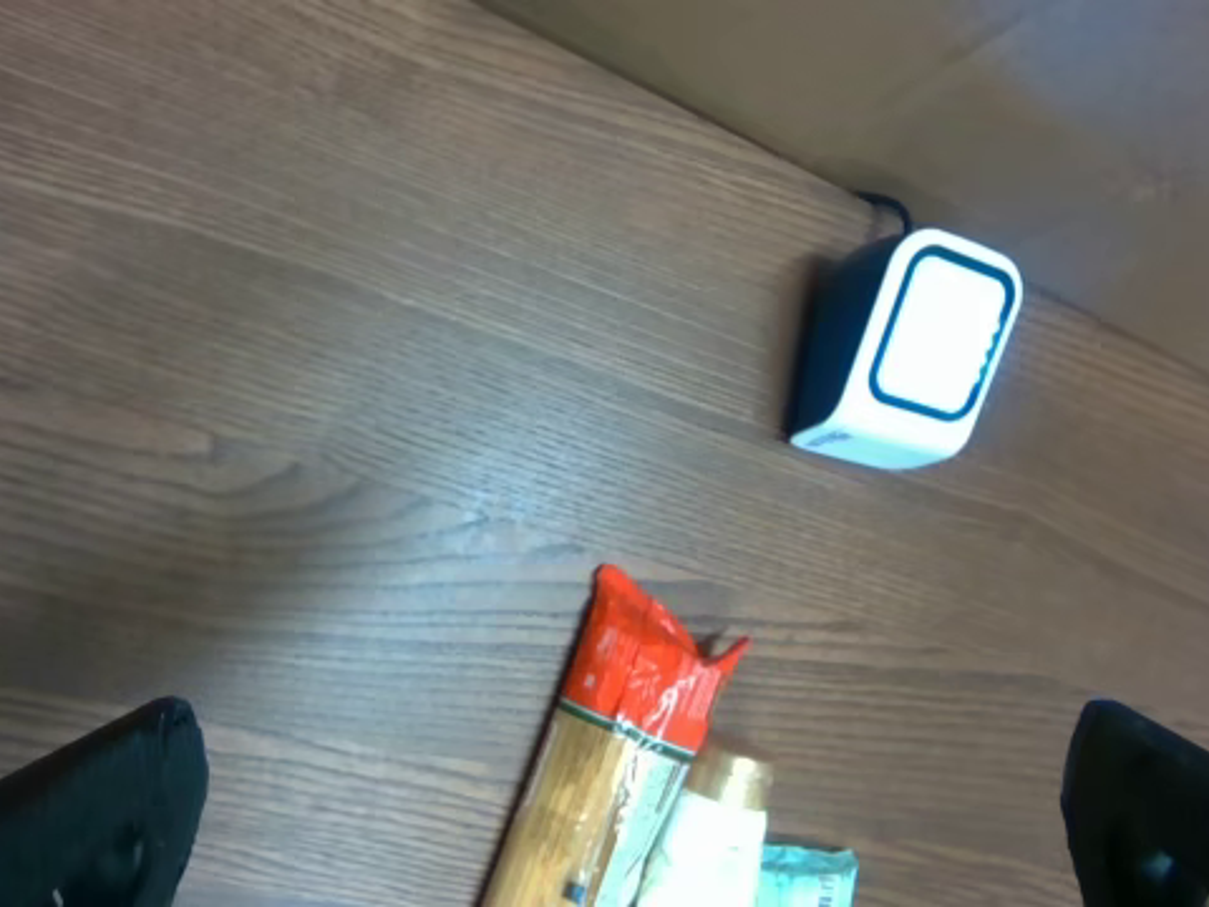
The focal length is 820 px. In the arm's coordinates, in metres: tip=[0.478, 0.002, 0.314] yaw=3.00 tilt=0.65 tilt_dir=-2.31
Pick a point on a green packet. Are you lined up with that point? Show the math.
Green packet: at (804, 867)
Where the gripper would land, going straight down: (348, 567)
Offset right in the picture ~ 0.249 m
Offset up in the picture ~ -0.171 m
Picture right, in the arm's axes = (cos(yaw), sin(yaw)) = (cos(3.00), sin(3.00)) = (-0.990, 0.141)
Picture up, in the arm's axes = (-sin(yaw), cos(yaw)) = (-0.141, -0.990)
Move = offset right * picture right + offset up * picture up = 0.249 * (-0.990, 0.141) + (-0.171) * (-0.141, -0.990) = (-0.222, 0.204) m
Target = tip + move = (0.478, 0.002) + (-0.222, 0.204) = (0.256, 0.206) m
Length of the move = sqrt((-0.222)**2 + 0.204**2) = 0.301 m
Lined up (within 0.02 m)? 0.301 >= 0.02, so no
